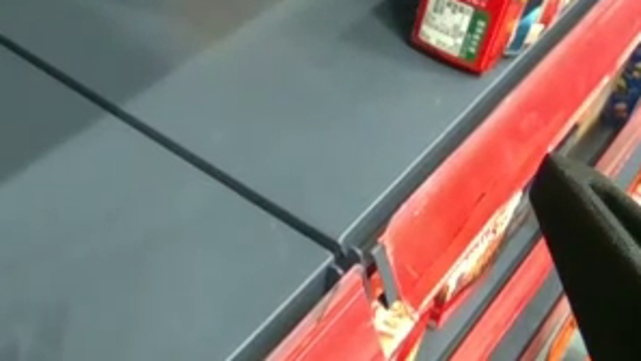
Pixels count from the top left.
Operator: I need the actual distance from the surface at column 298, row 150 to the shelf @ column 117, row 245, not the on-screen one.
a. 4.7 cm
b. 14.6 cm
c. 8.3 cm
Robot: c
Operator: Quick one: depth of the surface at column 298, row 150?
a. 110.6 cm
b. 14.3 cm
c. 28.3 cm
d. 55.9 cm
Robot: c
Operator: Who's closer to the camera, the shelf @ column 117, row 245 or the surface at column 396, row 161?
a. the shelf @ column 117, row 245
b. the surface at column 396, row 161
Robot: a
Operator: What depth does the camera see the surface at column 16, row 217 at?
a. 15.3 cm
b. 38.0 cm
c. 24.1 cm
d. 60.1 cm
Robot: c
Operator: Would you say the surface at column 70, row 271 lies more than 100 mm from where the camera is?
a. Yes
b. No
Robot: a
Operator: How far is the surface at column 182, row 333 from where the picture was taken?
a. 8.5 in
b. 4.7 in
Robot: a
